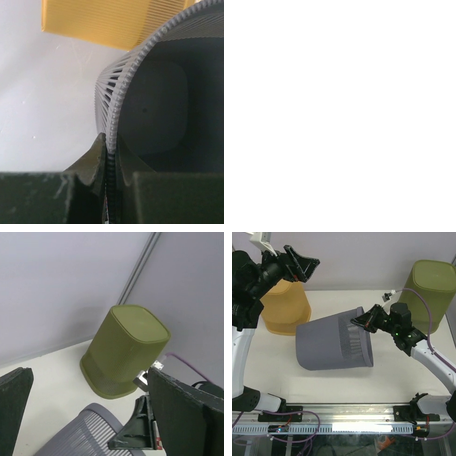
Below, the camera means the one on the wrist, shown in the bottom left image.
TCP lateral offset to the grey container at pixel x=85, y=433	9 mm to the left.
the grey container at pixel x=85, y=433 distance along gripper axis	54 mm.
